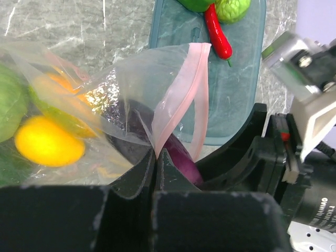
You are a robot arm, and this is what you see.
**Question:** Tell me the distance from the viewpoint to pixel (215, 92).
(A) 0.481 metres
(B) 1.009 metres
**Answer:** A

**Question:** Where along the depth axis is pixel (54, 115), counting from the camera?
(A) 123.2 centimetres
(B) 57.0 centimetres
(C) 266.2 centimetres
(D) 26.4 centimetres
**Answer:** D

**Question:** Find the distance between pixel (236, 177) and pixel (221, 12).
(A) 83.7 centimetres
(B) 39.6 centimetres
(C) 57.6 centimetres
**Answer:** B

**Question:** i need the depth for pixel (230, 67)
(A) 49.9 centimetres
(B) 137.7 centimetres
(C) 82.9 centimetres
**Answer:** A

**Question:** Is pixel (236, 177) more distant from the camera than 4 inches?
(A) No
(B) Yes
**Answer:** B

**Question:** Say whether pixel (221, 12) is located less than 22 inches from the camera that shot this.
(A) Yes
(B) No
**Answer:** A

